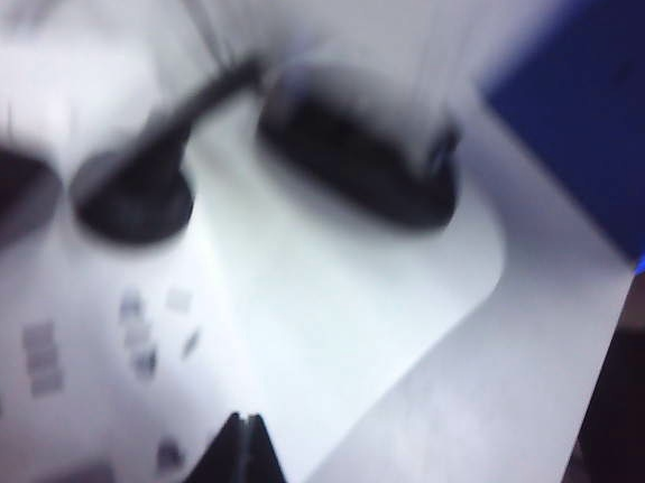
The black plug at (135,197), left or right of the fingertips, and how much in metres? left 0.040
The black plug at (135,197): how far in front of the fingers, along the direction the hand points in metres? 0.073
